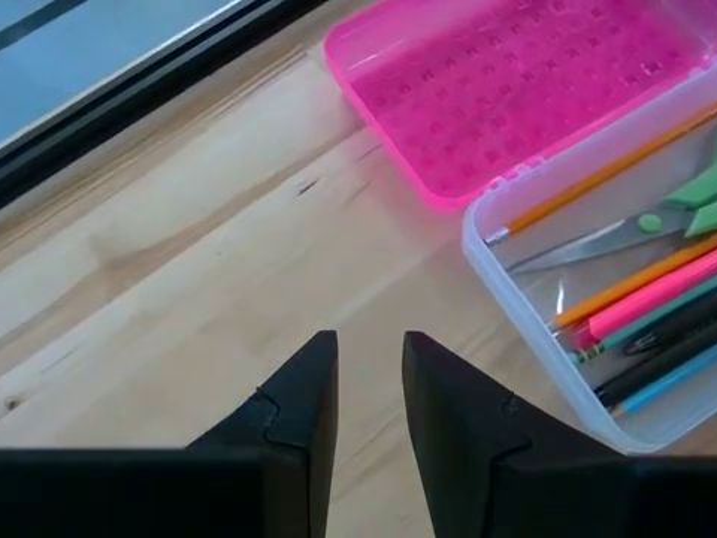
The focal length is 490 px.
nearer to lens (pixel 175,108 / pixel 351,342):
Pixel 351,342.
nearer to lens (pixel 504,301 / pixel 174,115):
Pixel 504,301.
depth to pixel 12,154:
28 cm.
